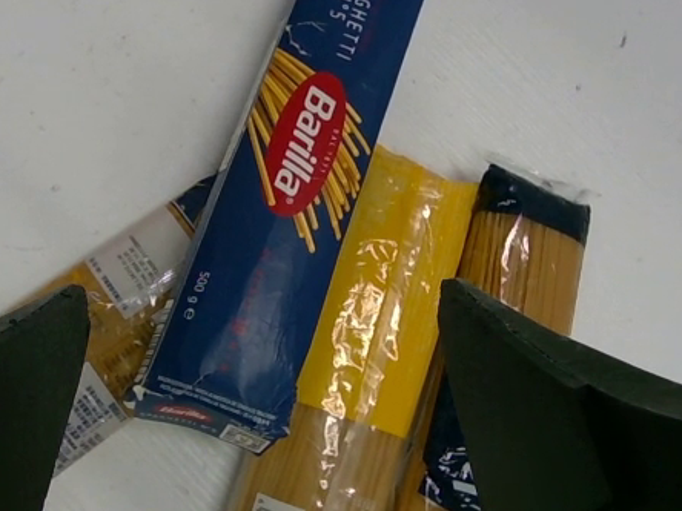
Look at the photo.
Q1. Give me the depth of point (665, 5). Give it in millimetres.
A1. 444 millimetres

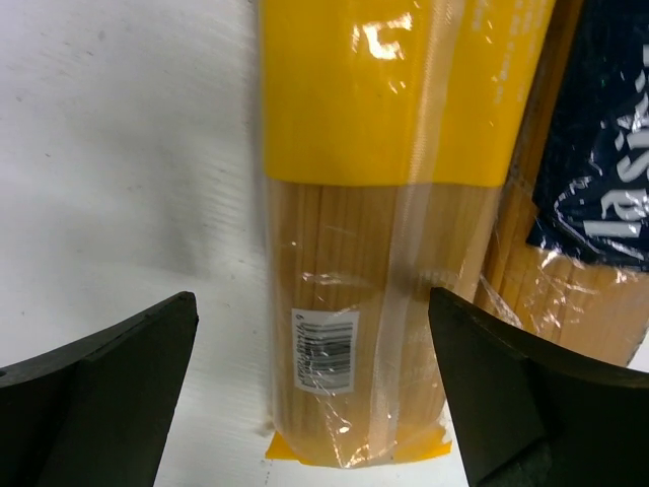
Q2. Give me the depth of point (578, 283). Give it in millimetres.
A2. 145 millimetres

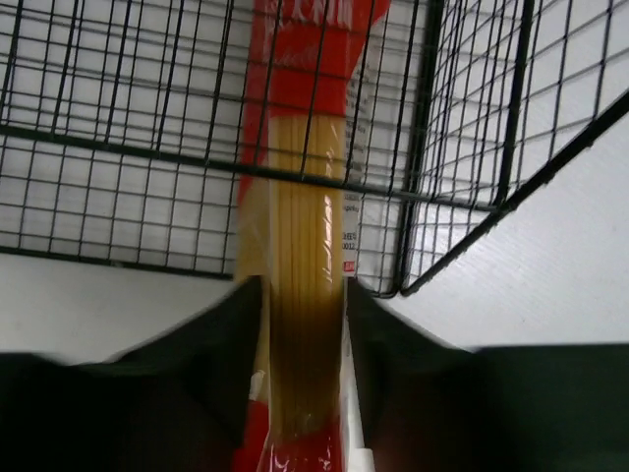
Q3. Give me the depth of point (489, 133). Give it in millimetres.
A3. 203 millimetres

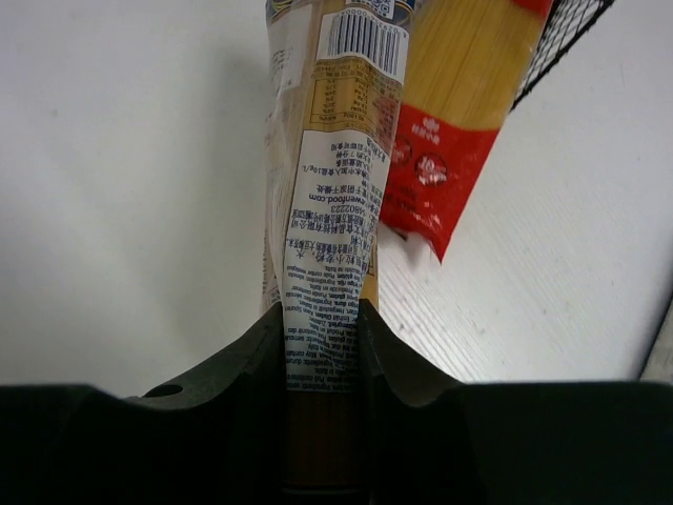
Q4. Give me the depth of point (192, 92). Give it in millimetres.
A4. 255 millimetres

